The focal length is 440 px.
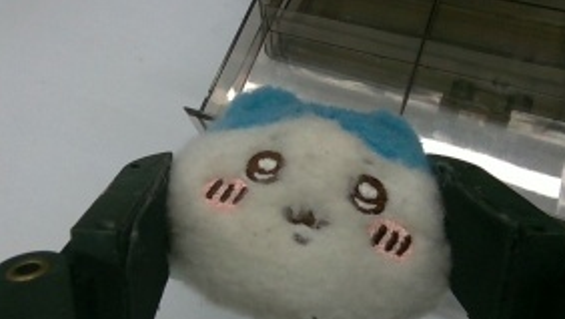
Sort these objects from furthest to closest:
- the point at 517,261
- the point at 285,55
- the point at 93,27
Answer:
the point at 93,27 → the point at 285,55 → the point at 517,261

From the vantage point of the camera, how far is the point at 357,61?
0.765 feet

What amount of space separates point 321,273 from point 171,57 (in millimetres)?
220

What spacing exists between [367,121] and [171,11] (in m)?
0.231

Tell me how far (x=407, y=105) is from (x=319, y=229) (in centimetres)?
17.5

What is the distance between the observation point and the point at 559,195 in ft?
0.667

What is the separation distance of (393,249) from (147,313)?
4.2 cm

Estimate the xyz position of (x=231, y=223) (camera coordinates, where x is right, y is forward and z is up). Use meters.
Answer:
(-0.009, 0.073, -0.011)

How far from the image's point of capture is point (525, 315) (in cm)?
6.8

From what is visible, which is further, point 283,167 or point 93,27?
point 93,27

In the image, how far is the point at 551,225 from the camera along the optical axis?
0.219ft

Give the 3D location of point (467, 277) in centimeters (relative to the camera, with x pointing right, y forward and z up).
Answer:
(3.2, 7.6, -2.0)

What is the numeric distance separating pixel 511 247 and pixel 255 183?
0.040 meters

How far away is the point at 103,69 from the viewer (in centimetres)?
26.0

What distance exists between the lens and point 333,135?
0.078 meters

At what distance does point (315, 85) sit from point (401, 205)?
17.4 centimetres

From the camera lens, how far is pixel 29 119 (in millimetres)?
247

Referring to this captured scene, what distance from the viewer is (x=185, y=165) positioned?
81 mm

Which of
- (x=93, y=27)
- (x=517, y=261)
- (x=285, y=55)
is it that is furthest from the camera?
(x=93, y=27)

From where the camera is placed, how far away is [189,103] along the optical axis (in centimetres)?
24.4

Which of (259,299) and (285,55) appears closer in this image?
(259,299)

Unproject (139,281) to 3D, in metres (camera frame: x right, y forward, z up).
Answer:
(-0.023, 0.068, -0.019)
